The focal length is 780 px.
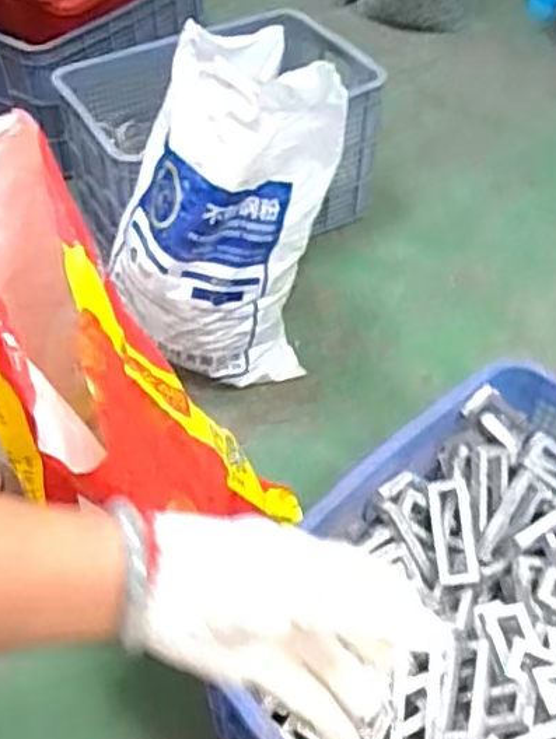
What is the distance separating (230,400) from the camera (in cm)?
125.2

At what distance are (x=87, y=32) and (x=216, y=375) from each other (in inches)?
31.26

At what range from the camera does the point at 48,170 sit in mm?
701

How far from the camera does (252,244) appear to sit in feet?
3.65

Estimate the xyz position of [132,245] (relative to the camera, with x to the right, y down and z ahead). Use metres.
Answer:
(-0.220, -0.184, 1.163)

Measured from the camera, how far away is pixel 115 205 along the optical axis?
4.377 feet

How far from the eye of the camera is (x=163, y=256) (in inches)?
43.11

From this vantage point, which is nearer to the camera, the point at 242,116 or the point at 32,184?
the point at 32,184

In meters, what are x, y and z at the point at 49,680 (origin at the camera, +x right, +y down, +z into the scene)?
(-0.277, 0.377, 0.911)

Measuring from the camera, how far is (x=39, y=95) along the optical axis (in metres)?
1.57

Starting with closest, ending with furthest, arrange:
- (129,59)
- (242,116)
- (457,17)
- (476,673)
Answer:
(476,673) → (242,116) → (129,59) → (457,17)

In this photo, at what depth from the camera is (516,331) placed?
1.40 metres

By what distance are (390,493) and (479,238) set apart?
81.7 centimetres

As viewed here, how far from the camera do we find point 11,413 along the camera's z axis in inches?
29.05

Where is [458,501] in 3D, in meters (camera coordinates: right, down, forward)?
(0.197, 0.147, 0.863)

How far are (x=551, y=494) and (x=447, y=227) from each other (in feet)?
2.53

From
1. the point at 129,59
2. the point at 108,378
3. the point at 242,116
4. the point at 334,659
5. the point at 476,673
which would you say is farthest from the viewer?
the point at 129,59

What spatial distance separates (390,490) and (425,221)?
2.687 feet

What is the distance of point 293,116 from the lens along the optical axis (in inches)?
38.65

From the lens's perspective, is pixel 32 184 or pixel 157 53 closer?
pixel 32 184

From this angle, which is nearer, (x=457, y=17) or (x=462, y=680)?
(x=462, y=680)

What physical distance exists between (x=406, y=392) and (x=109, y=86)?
827 mm

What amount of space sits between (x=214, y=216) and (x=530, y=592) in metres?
0.60
